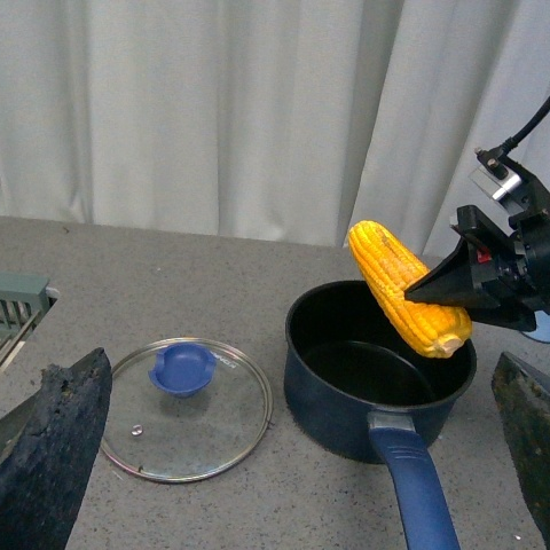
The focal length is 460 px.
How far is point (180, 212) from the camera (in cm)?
70.8
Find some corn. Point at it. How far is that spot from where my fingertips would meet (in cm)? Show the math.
Where the fingertips would meet: pixel (302, 365), depth ≈ 10.2 cm
Corn: pixel (433, 329), depth ≈ 33.4 cm
Ahead = object depth − fingertip depth = 33.4 − 10.2 = 23.2 cm
Right of the fingertips ≈ 12.0 cm
Down from the fingertips ≈ 1.6 cm
Straight-line distance = √(ahead² + right² + down²) = √(23.2² + 12.0² + 1.6²) = 26.2 cm
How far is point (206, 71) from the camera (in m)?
0.585
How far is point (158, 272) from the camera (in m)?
0.630
